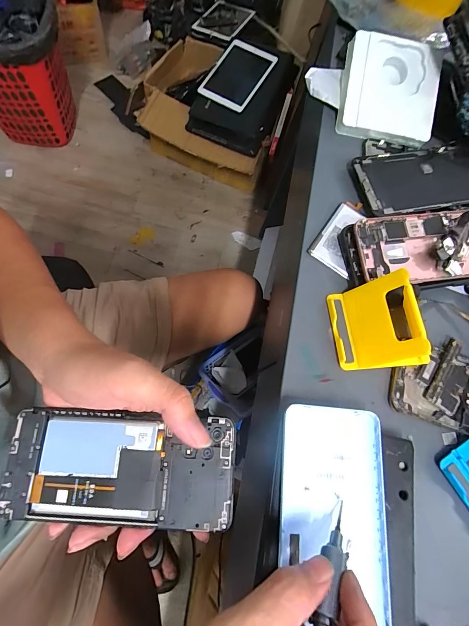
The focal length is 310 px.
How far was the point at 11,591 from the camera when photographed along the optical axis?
36.0 centimetres

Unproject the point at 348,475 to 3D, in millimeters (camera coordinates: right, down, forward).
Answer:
(85, 122, 233)

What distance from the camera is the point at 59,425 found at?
226 mm

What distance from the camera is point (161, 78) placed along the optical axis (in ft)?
3.797

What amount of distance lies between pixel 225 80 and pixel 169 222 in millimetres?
475

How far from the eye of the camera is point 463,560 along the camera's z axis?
0.792 feet

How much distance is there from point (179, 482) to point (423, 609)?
0.669 ft

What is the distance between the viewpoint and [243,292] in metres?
0.518

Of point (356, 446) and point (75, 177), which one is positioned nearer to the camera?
point (356, 446)

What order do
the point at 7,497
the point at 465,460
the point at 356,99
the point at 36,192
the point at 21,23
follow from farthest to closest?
1. the point at 36,192
2. the point at 21,23
3. the point at 356,99
4. the point at 465,460
5. the point at 7,497

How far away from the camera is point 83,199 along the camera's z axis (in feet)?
3.614

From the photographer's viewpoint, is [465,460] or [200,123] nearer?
[465,460]

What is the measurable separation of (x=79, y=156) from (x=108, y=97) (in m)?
0.311

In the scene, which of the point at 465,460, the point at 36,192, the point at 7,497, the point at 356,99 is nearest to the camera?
the point at 7,497

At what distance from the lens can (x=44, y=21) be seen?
84.1 centimetres

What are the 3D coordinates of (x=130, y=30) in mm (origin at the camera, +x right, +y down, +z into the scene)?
(-417, -1138, 1249)

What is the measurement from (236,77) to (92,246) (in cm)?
70.7

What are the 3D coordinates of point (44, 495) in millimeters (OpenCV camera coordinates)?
(-130, 124, 212)

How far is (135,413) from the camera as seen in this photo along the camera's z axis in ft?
0.756

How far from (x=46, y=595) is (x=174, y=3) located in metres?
1.737

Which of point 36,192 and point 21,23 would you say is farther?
point 36,192

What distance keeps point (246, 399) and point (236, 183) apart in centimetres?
82.6

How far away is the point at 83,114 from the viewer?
1.170 meters
